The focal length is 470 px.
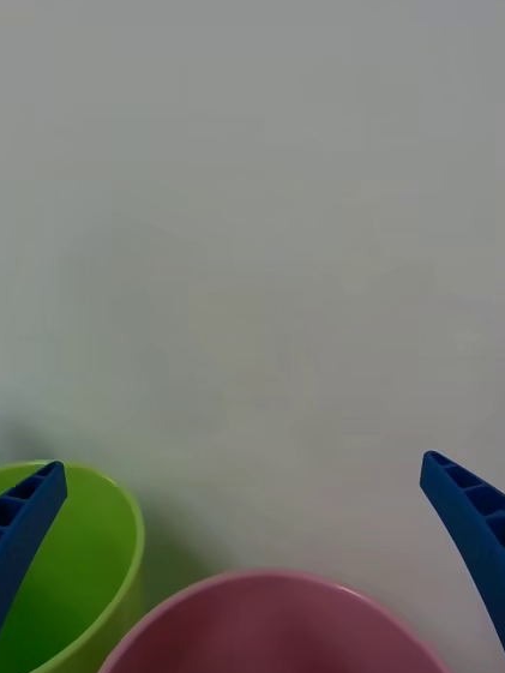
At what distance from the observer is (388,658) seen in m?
0.23

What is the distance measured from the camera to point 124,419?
1.238ft

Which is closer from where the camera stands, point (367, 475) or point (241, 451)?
point (367, 475)

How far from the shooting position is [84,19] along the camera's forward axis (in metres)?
0.28

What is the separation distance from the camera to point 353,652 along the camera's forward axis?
25.0 centimetres

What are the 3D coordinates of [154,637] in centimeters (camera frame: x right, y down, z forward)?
(-4.9, 14.9, 23.0)

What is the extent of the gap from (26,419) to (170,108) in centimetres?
32.0

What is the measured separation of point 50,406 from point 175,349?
6.54 inches

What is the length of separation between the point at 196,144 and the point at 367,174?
0.333 feet

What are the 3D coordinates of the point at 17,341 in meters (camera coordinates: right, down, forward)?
(-0.208, 0.004, 0.411)

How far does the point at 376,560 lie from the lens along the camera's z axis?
0.998 feet

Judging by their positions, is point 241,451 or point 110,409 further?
point 110,409

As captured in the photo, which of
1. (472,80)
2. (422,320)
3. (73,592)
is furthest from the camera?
(73,592)

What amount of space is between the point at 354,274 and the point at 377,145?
64mm

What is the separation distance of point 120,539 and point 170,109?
27.9 centimetres

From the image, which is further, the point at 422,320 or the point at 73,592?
the point at 73,592

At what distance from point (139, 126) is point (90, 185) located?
58mm

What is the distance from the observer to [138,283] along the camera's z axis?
1.061 feet

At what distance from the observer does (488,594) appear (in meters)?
0.10

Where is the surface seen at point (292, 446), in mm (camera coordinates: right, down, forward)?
(26, 72, 307)

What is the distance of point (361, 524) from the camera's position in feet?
0.99

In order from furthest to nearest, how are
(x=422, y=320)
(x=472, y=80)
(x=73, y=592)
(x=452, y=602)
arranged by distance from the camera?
(x=73, y=592) → (x=452, y=602) → (x=422, y=320) → (x=472, y=80)

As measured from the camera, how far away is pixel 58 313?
373mm
